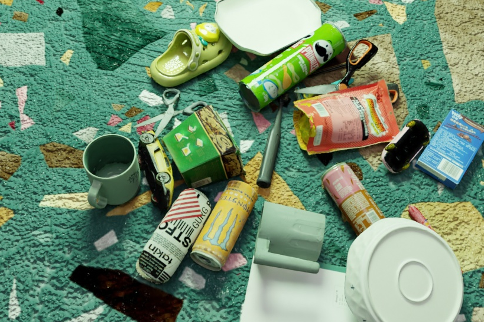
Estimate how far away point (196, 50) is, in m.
1.04
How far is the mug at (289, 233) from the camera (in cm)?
86.9
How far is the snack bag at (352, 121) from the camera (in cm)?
103.8
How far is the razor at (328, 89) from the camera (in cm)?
109.5
